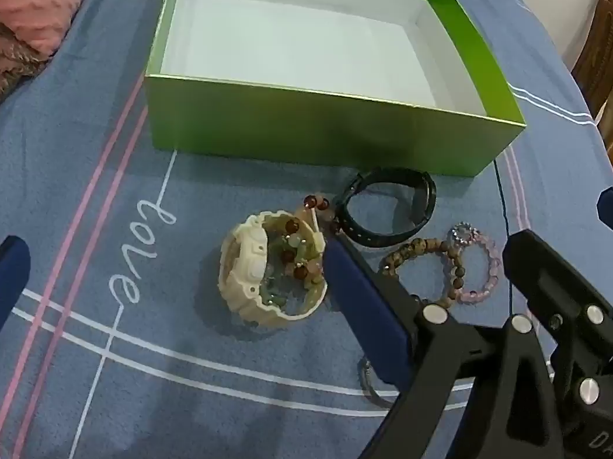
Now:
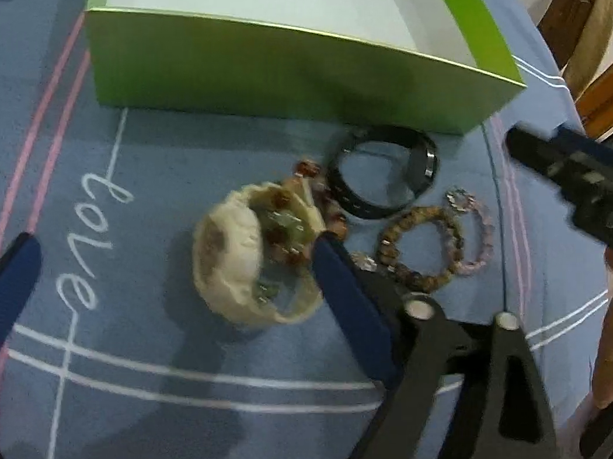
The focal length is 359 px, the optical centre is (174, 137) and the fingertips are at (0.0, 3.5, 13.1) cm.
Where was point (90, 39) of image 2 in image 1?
[148, 98]
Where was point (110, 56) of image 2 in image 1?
[163, 112]
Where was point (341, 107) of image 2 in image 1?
[358, 153]
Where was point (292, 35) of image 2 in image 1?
[316, 97]
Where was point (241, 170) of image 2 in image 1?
[266, 203]
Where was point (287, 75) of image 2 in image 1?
[311, 129]
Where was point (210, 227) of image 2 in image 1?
[233, 243]
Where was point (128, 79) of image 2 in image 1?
[178, 130]
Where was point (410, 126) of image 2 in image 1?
[416, 169]
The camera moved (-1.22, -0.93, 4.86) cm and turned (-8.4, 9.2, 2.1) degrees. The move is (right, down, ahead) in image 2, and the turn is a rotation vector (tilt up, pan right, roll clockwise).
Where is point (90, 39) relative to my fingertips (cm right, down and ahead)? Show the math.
In image 1: (148, 98)
Lens distortion: small
Without the rotation = (148, 98) rotated by (8.4, -9.2, -2.1) degrees = (85, 44)
Disparity in x = 85 − 90 = -5 px, too small to triangulate
Depth ≈ 14.4 cm
Right of the camera ≈ -3.6 cm
Down from the camera ≈ -4.1 cm
From the fingertips = (right, down, depth) − fingertips = (-3.6, -4.1, 14.4) − (0.0, 3.5, 13.1) = (-3.6, -7.6, 1.3) cm
Is that point where the fingertips would close? no
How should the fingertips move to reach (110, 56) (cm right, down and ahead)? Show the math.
In image 1: (163, 112)
Lens distortion: small
Without the rotation = (163, 112) rotated by (8.4, -9.2, -2.1) degrees = (102, 59)
Disparity in x = 102 − 110 = -8 px, too small to triangulate
Depth ≈ 15.4 cm
Right of the camera ≈ -2.9 cm
Down from the camera ≈ -3.6 cm
From the fingertips = (right, down, depth) − fingertips = (-2.9, -3.6, 15.4) − (0.0, 3.5, 13.1) = (-2.9, -7.1, 2.3) cm
Is that point where the fingertips would close? no
